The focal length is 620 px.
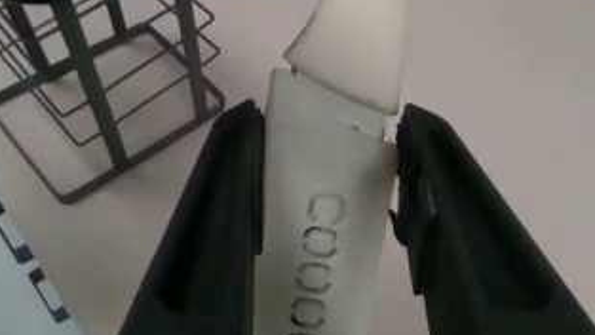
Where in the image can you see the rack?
[94,75]

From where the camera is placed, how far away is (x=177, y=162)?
60.7 cm

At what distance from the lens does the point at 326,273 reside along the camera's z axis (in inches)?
4.92

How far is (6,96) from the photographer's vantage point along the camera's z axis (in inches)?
26.13

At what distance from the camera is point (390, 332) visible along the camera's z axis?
1.549 feet

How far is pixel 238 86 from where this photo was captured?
0.695 m

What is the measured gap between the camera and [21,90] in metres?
0.676

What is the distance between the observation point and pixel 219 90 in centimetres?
69.3

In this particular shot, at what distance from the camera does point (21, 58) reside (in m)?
0.708
